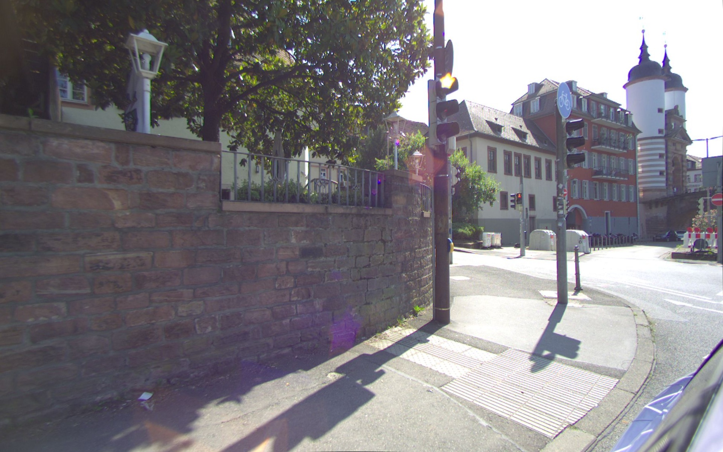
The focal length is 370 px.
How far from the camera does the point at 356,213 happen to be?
14.4 feet

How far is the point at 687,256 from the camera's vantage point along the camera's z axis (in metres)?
20.5

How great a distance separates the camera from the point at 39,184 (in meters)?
2.51

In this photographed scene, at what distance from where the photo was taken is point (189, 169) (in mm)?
3136

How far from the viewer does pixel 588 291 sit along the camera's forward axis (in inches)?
291

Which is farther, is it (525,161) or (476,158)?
(525,161)

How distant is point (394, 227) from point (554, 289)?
4672mm

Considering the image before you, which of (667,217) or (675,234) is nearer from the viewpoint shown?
(675,234)

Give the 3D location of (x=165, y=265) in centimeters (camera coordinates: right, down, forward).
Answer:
(-153, 34, 299)

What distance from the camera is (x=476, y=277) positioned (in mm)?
9308

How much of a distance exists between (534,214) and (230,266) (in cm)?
4078

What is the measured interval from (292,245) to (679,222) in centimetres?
7450

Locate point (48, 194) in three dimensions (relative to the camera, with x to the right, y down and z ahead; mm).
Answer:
(-2094, -175, 2542)

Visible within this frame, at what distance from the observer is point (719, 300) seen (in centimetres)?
742

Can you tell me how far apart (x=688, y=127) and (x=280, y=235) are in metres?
77.4

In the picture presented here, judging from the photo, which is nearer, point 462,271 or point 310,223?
point 310,223

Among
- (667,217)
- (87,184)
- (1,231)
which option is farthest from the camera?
(667,217)

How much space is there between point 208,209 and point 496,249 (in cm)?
2219

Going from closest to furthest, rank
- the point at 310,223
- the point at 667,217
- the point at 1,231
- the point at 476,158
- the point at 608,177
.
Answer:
the point at 1,231
the point at 310,223
the point at 476,158
the point at 608,177
the point at 667,217

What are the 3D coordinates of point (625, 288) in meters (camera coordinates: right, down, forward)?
(6.23, 1.49, 8.67)

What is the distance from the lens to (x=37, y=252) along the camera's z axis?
252 cm

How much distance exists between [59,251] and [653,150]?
7204 cm

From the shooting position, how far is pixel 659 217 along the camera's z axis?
5613 centimetres
